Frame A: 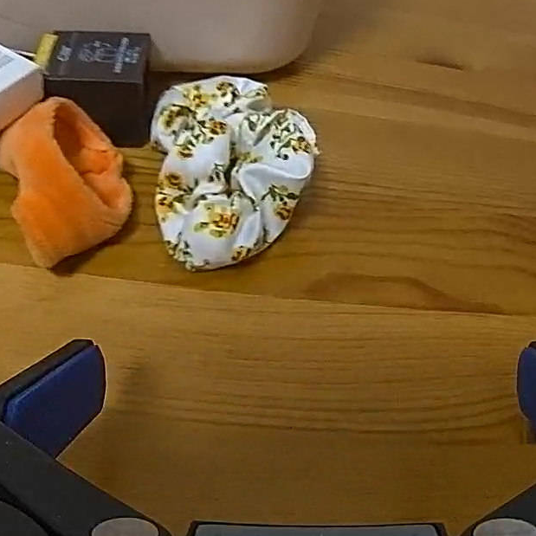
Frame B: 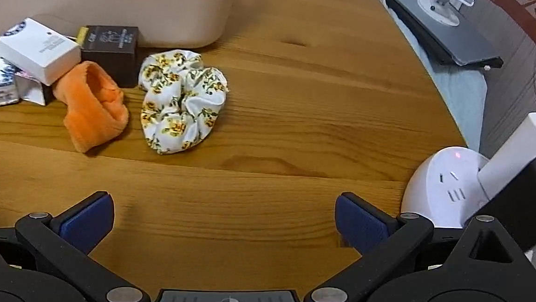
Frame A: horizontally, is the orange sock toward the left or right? Left
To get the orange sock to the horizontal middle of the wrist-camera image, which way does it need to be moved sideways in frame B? Right
